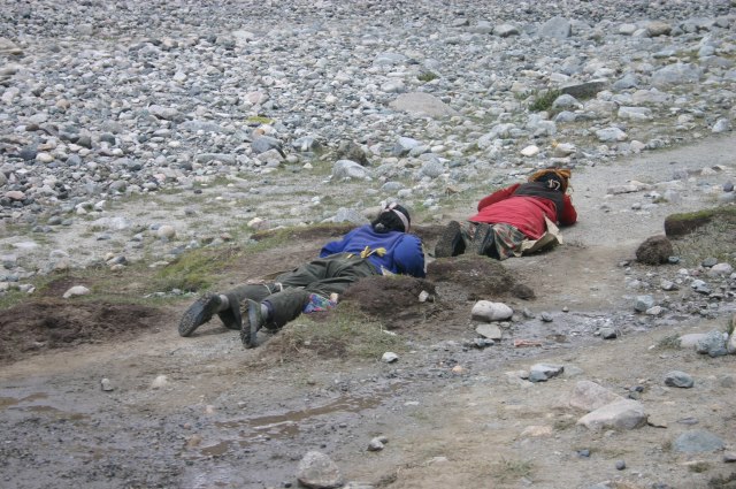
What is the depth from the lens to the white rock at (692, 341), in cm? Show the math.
Edges: (678, 337), (706, 337)
True size across the line of sight ≈ 15.4 cm
Size in pixels = 706 - 678 = 28 px
Focal length ≈ 1040 px
Depth = focal length · true size / size in pixels = 1040 · 15.4 / 28 = 572.0 cm
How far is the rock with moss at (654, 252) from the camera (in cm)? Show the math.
Edges: (635, 251), (673, 251)
True size across the line of sight ≈ 28.1 cm
Size in pixels = 673 - 635 = 38 px
Depth = focal length · true size / size in pixels = 1040 · 28.1 / 38 = 769.1 cm
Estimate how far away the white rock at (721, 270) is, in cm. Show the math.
Edges: (707, 271), (735, 271)
True size across the line of sight ≈ 19.8 cm
Size in pixels = 735 - 707 = 28 px
Depth = focal length · true size / size in pixels = 1040 · 19.8 / 28 = 735.4 cm
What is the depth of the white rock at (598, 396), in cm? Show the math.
Edges: (576, 382), (616, 400)
True size across the line of sight ≈ 21.0 cm
Size in pixels = √((616 - 576)² + (400 - 382)²) = 44 px
Depth = focal length · true size / size in pixels = 1040 · 21.0 / 44 = 496.4 cm
